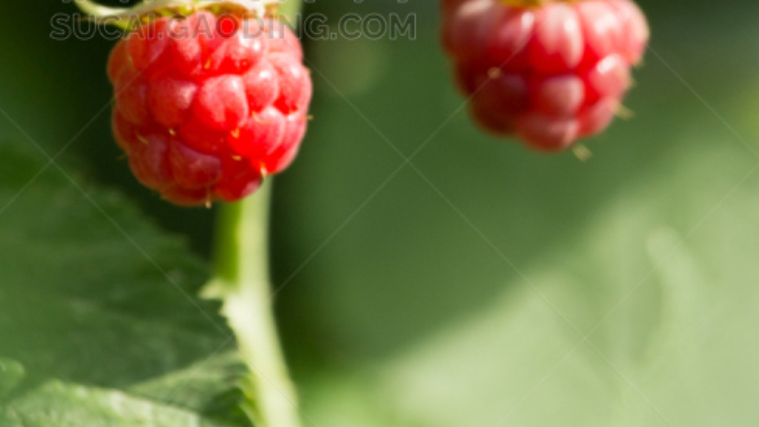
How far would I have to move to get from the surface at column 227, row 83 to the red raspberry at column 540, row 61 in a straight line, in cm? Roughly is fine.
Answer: Approx. 3 cm
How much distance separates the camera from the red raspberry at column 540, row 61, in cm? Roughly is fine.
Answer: Approx. 15 cm
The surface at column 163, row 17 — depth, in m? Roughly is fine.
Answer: Approx. 0.13 m
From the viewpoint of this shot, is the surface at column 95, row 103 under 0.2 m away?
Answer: Yep
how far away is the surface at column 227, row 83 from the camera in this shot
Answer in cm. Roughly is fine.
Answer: Approx. 12 cm
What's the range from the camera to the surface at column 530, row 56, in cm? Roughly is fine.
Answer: Approx. 15 cm
